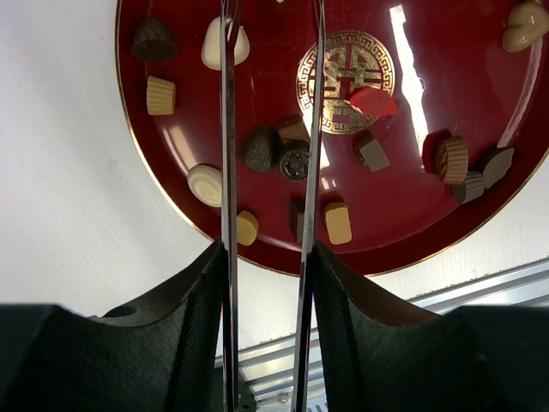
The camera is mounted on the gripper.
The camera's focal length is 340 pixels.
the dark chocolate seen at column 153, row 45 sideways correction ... left: 7 cm
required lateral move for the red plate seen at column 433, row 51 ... right
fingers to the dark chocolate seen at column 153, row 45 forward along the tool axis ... 13 cm
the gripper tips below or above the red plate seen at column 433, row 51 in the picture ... below
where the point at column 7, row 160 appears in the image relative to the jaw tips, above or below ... above
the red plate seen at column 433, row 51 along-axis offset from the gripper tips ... 15 cm
